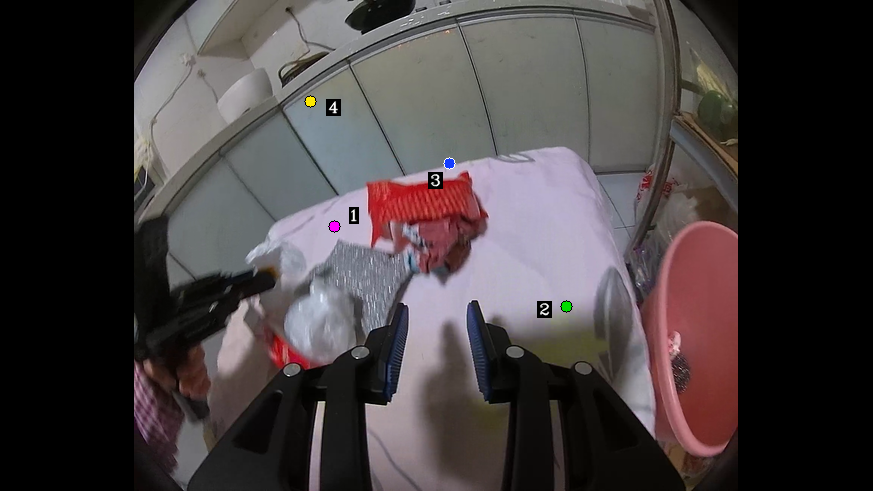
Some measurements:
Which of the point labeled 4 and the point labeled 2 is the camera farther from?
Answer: point labeled 4
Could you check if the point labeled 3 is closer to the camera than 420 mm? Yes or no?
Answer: No
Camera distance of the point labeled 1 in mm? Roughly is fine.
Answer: 296
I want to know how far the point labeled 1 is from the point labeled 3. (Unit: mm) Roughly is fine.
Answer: 716
